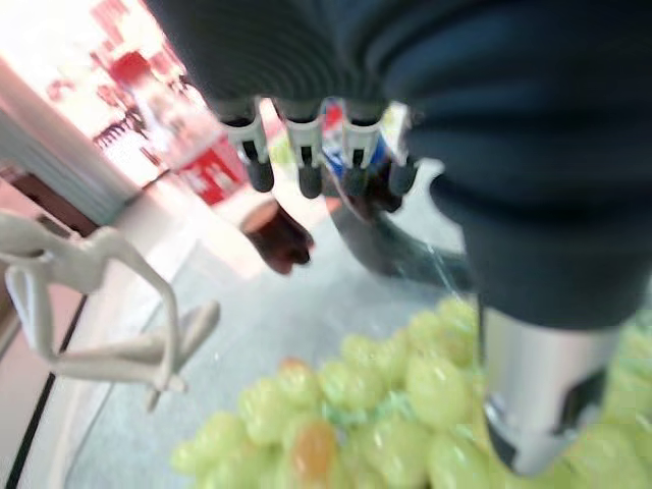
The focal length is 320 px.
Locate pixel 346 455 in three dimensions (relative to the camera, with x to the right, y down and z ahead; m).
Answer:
(0.005, 0.071, 0.116)

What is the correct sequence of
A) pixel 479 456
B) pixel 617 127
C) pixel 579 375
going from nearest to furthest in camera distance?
pixel 617 127
pixel 579 375
pixel 479 456

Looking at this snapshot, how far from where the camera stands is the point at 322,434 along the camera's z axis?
119mm

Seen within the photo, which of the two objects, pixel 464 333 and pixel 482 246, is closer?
pixel 482 246

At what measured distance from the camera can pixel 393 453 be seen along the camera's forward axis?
0.111 meters

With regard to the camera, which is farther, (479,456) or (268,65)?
(479,456)

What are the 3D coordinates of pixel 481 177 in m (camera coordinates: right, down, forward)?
(0.024, -0.014, 0.052)

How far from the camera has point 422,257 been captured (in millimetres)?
262

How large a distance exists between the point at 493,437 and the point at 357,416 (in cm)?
5.4

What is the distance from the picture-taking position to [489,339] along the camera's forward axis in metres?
0.071

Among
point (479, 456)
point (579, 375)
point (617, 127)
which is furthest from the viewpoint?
point (479, 456)

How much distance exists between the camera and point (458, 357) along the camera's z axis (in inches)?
5.02

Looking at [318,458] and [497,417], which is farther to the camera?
[318,458]

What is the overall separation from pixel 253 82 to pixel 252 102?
2.1 centimetres

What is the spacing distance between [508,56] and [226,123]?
0.102 meters

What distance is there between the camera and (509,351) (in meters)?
0.067

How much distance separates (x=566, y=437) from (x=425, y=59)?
85mm

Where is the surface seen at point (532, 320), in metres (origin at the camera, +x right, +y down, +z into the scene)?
(0.038, 0.011, 0.060)

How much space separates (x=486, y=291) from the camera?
6.4 centimetres

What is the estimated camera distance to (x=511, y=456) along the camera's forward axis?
0.265 feet

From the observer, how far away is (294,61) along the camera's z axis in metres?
0.070

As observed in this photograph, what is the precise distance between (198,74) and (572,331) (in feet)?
0.311

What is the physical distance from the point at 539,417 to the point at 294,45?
0.096 meters
